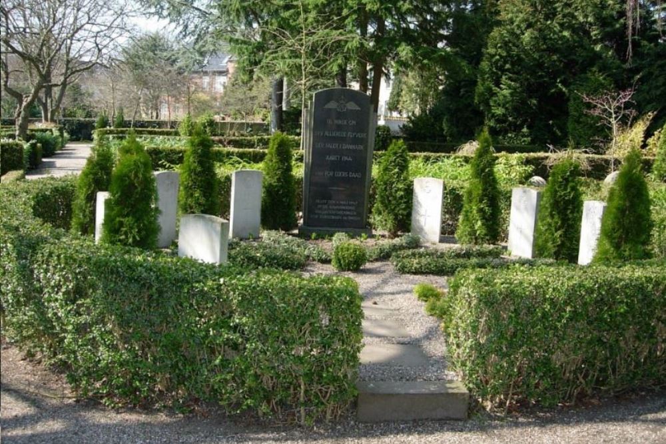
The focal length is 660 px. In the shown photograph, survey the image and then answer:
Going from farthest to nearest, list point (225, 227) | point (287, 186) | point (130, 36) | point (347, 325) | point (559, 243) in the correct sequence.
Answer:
point (130, 36)
point (287, 186)
point (559, 243)
point (225, 227)
point (347, 325)

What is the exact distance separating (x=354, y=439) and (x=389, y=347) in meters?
1.81

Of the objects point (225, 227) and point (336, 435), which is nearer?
point (336, 435)

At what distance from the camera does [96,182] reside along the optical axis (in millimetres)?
9516

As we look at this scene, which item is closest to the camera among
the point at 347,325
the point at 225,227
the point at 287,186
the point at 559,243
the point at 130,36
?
the point at 347,325

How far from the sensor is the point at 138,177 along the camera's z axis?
7.69m

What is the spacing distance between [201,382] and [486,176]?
7779mm

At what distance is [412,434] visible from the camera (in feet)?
14.8

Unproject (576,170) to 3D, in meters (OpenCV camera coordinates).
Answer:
(3.74, -0.80, 10.11)

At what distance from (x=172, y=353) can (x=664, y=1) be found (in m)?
30.0

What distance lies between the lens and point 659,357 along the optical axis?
5.29 meters

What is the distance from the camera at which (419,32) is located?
28.8 meters

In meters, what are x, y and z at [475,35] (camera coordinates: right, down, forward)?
(6.53, -8.57, 30.22)

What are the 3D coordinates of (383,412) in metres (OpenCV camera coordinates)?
(0.36, 1.35, 4.67)

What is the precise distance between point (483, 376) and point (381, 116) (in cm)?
5372

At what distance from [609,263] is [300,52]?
75.3 feet

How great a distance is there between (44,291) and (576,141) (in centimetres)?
2771

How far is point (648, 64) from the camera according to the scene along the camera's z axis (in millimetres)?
29312

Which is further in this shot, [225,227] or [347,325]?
[225,227]

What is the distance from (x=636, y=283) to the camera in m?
5.05

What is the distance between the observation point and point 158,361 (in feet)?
14.9

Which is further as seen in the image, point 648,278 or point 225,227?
point 225,227

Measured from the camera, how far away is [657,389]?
5.39m
